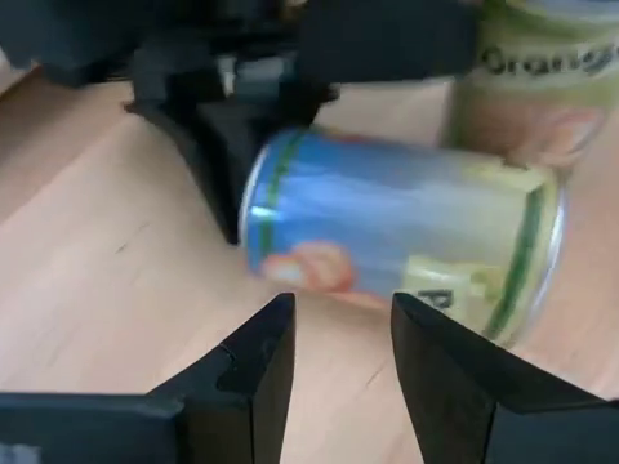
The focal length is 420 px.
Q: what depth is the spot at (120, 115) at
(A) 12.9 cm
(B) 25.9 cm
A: B
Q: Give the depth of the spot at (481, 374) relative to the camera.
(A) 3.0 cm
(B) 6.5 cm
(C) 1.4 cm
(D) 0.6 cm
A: B
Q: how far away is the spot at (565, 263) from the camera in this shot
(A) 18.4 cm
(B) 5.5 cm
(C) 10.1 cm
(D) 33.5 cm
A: A
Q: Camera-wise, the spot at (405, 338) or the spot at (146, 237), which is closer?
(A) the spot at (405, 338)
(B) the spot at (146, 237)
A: A
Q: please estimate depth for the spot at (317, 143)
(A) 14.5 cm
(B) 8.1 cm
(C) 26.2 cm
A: A
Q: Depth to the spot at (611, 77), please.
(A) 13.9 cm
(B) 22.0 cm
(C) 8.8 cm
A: A
